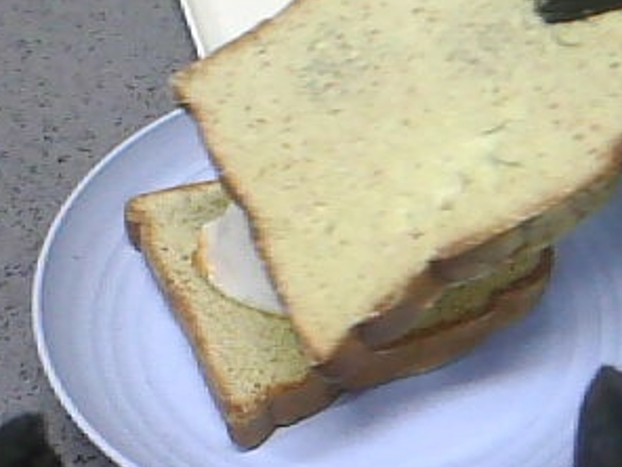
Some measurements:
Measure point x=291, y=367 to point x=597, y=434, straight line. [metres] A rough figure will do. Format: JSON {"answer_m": 0.24}
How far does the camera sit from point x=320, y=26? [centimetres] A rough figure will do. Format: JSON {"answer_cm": 32}
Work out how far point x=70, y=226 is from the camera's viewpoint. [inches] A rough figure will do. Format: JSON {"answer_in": 15}
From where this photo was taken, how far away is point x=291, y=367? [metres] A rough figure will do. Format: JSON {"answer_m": 0.34}
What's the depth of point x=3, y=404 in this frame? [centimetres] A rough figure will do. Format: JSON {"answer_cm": 36}
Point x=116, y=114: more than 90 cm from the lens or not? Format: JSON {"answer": false}
